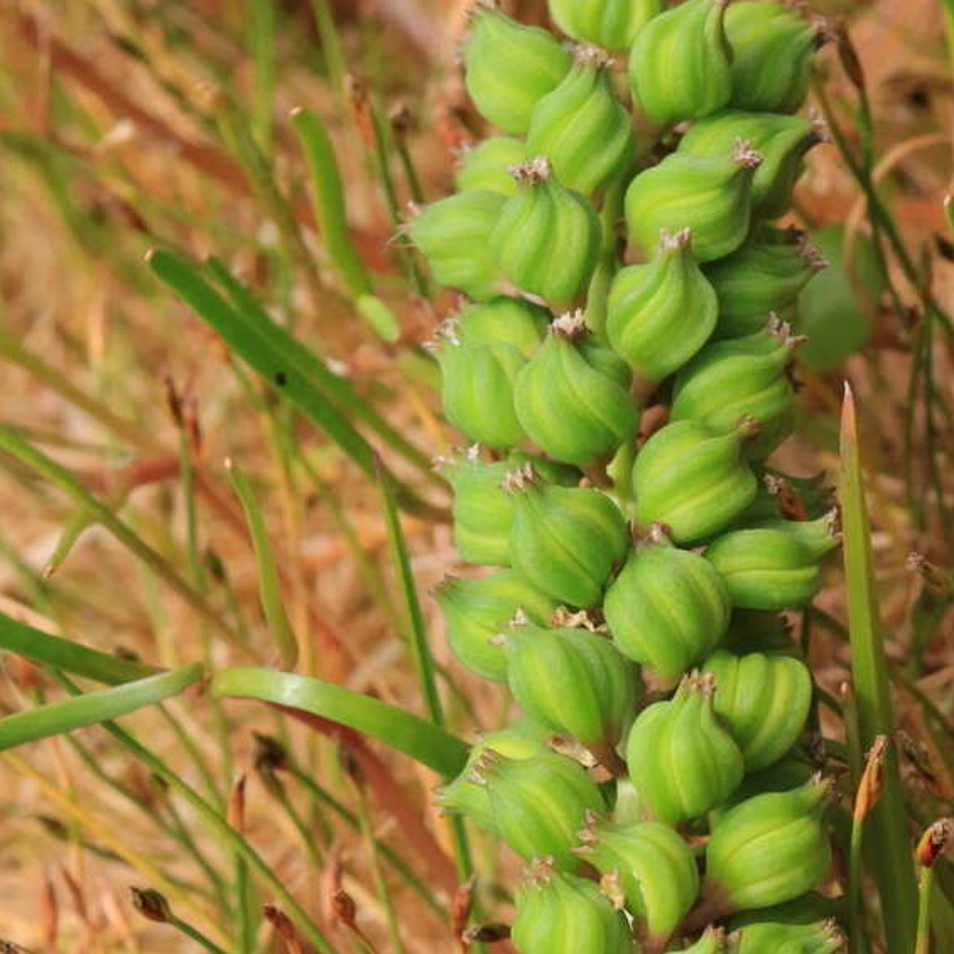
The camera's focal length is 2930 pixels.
Tell me how far into the scene the green seed pod at (682, 753) sits, measured from the camera.
(A) 0.69 metres
(B) 0.24 metres
(C) 0.14 metres
(D) 0.41 metres

(C)

